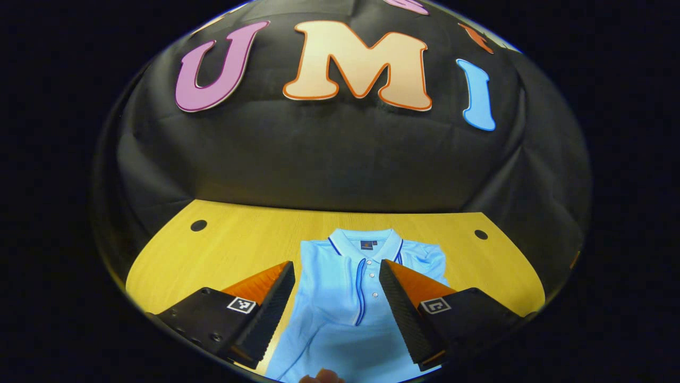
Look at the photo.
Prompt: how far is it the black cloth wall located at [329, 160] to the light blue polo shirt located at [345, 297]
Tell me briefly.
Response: Best guess: 12.5 in.

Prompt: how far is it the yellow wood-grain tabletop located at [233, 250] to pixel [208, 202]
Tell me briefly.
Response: Best guess: 11.0 in.

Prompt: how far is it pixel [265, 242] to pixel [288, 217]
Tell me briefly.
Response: Best guess: 4.3 in.

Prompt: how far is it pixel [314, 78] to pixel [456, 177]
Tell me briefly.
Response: Best guess: 18.8 in.

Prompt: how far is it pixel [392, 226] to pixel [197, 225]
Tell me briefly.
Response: Best guess: 21.1 in.

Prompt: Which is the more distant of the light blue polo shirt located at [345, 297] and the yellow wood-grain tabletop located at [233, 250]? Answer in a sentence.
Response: The yellow wood-grain tabletop is deeper.

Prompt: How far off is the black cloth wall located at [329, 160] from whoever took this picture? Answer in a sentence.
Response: I'd estimate 15.1 in.

